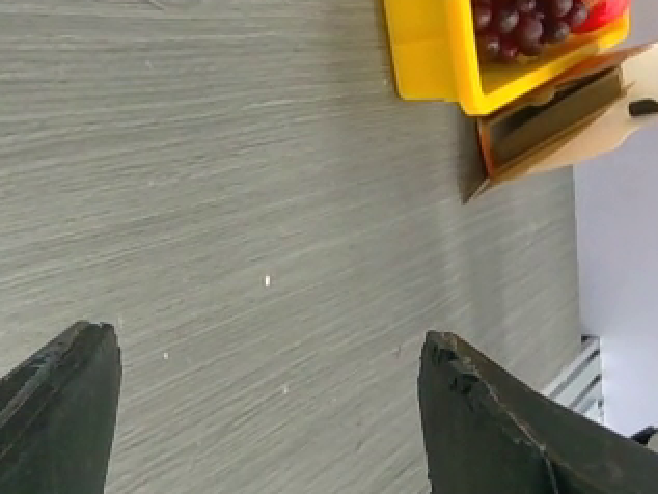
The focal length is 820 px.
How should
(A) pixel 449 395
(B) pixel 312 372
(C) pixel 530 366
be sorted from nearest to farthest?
1. (A) pixel 449 395
2. (B) pixel 312 372
3. (C) pixel 530 366

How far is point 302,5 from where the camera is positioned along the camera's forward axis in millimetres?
453

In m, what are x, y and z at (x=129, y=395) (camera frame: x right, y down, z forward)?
(-0.087, 0.064, 0.350)

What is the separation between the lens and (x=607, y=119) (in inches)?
23.83

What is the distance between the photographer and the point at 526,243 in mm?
742

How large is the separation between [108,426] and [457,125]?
51.4 cm

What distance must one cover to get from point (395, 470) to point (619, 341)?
0.46 m

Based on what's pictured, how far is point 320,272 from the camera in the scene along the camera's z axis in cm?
47.2

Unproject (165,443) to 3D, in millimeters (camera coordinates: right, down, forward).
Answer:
(-75, 89, 369)

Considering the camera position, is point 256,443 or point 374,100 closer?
point 256,443

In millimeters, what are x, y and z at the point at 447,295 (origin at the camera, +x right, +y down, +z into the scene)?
(87, 36, 608)

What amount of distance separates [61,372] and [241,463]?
0.32m

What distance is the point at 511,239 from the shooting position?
71.3cm

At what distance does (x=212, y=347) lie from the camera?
0.40 meters

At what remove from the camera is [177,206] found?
0.37 metres

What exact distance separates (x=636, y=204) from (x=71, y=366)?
83.2cm

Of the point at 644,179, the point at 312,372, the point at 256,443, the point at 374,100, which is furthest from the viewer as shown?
the point at 644,179

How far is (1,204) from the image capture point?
29.7 centimetres

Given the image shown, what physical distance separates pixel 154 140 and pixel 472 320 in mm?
360

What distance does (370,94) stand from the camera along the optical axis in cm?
51.4

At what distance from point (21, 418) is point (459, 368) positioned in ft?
0.20

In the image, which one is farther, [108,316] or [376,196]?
[376,196]

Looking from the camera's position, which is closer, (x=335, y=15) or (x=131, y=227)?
(x=131, y=227)
